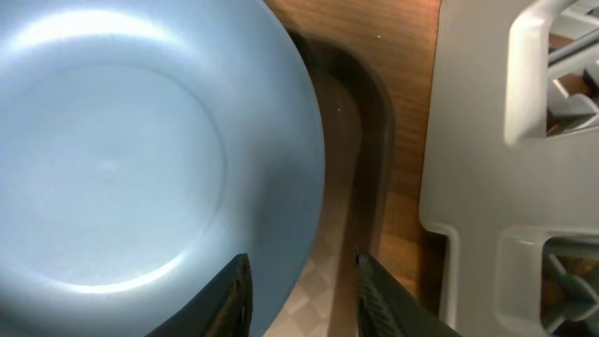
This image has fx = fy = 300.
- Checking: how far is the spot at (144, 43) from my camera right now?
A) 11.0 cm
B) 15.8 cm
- B
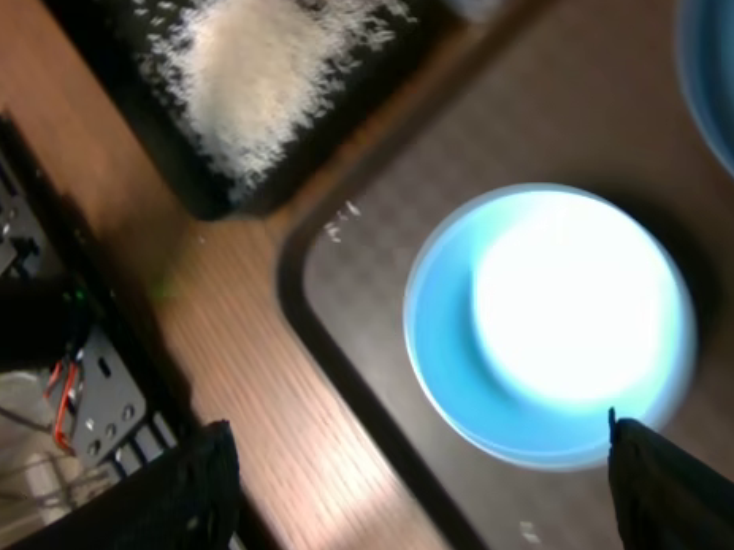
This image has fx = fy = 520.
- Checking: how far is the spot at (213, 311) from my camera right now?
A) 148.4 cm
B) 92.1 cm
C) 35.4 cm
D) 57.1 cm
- C
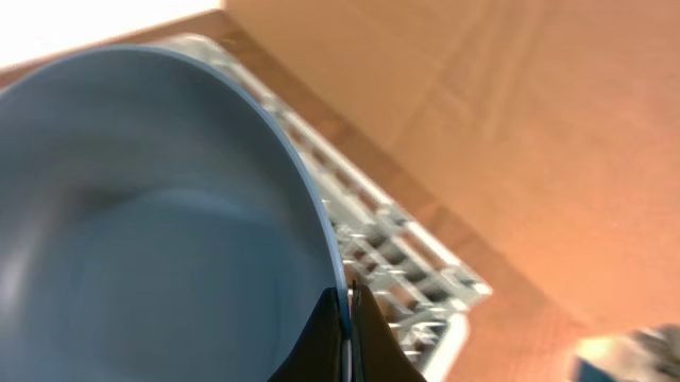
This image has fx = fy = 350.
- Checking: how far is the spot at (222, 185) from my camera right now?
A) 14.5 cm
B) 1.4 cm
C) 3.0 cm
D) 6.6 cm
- A
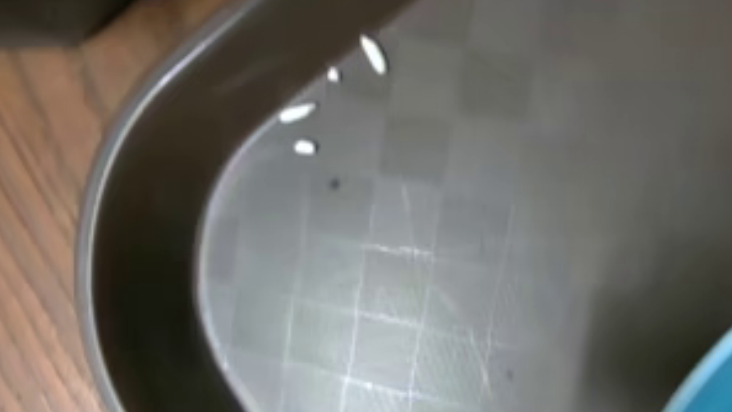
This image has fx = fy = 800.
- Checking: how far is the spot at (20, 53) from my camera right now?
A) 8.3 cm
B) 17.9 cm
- B
